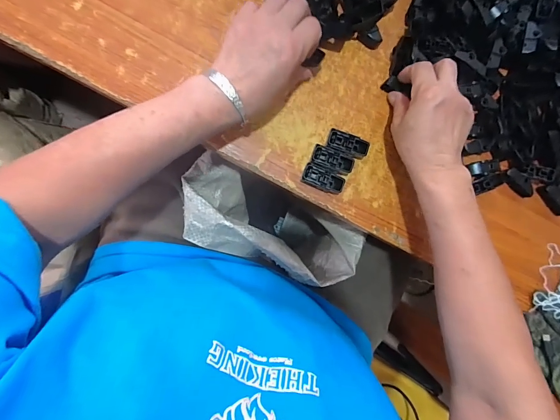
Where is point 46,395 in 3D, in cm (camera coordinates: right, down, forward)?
(-11.4, 9.0, 17.0)

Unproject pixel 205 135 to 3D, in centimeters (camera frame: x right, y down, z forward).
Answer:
(-7.0, -7.2, 30.4)

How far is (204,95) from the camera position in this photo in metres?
0.29

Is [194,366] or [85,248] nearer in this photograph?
[194,366]

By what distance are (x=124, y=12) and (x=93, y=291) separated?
302 mm

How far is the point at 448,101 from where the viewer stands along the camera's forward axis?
30.7cm

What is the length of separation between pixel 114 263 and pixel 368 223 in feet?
1.05

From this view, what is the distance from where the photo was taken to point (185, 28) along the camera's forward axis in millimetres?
364

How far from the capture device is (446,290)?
12.48 inches

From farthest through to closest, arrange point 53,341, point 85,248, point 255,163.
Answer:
point 85,248, point 255,163, point 53,341

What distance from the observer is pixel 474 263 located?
0.990 feet

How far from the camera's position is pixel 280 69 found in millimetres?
298

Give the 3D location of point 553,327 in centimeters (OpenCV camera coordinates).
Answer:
(35.7, 15.1, 41.3)

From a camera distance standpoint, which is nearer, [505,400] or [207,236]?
[505,400]

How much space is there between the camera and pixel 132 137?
0.28 meters

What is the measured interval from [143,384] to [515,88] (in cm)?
49.3

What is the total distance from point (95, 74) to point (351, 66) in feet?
0.97

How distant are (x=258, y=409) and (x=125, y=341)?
104 millimetres

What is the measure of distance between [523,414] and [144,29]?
514 millimetres

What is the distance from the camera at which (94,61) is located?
0.35 metres

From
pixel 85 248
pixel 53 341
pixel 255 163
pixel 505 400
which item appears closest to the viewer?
pixel 53 341

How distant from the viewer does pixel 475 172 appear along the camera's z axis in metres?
0.40

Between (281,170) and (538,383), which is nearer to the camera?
(538,383)
